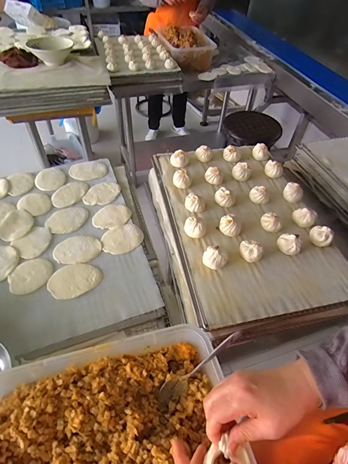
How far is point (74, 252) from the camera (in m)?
0.73
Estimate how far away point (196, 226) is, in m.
0.70
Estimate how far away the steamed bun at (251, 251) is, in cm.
68.1
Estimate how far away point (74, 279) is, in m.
0.67
